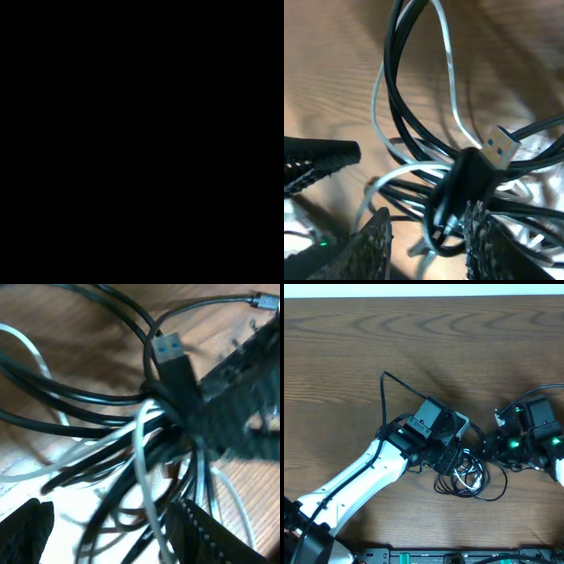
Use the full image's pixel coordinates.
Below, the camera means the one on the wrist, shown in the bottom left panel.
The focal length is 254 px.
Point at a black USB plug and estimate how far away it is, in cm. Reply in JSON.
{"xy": [170, 349], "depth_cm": 10.7}
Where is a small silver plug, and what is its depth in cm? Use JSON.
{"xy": [264, 302], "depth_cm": 21.4}
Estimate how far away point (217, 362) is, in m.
0.204
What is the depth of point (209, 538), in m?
0.067
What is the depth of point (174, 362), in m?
0.105
